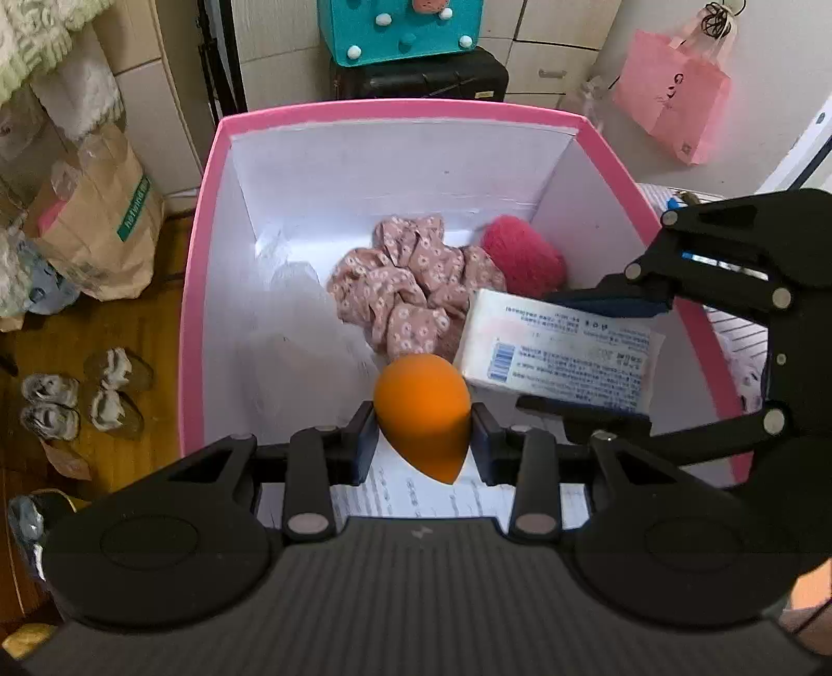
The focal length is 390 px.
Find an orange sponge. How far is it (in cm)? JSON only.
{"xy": [423, 400], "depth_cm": 13.5}
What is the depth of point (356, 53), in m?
0.553
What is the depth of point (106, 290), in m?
0.655
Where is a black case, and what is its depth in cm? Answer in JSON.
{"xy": [475, 74], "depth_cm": 64.4}
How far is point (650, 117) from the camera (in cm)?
75.2
